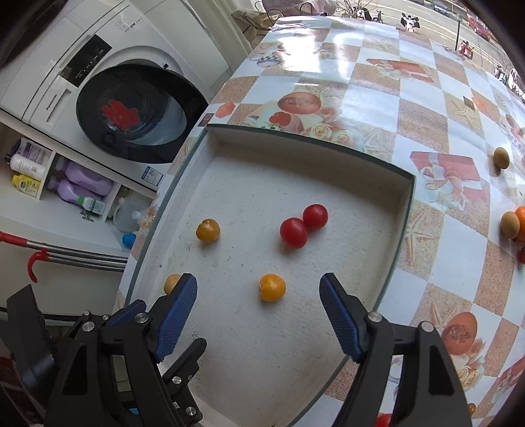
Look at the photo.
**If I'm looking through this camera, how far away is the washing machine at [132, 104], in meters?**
0.412 m.

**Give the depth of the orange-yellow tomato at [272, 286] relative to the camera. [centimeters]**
I'd say 14.5 cm.

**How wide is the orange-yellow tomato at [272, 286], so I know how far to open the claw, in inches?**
That'd be about 0.8 in.

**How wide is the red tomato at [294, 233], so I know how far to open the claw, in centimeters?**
I'd say 2.1 cm.

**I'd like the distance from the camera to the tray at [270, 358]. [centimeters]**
It's about 14.6 cm away.

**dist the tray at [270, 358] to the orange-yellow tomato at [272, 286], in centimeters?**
They're about 6.9 cm apart.

